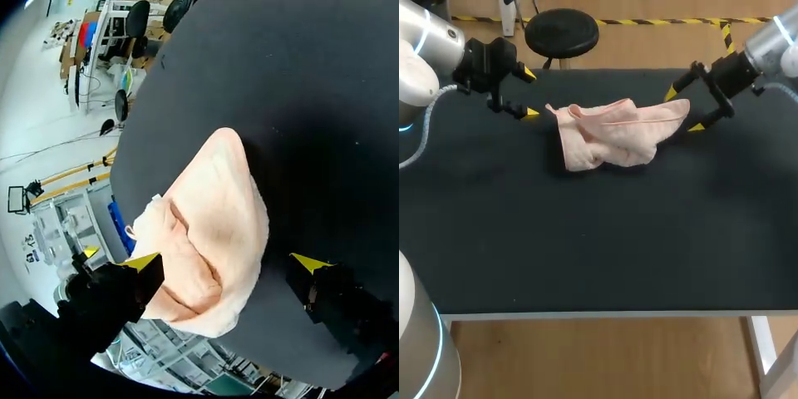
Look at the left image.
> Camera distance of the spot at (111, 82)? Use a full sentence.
The distance between the lens and the spot at (111, 82) is 1822 millimetres.
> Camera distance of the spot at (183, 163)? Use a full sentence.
The distance between the lens and the spot at (183, 163) is 199 millimetres.
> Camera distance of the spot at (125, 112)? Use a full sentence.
The distance between the lens and the spot at (125, 112) is 1254 millimetres.
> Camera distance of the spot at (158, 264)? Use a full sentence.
The distance between the lens and the spot at (158, 264) is 106 millimetres.
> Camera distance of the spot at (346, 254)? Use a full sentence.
The distance between the lens and the spot at (346, 254) is 83 millimetres.
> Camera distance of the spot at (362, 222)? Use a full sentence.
The distance between the lens and the spot at (362, 222) is 71 millimetres.
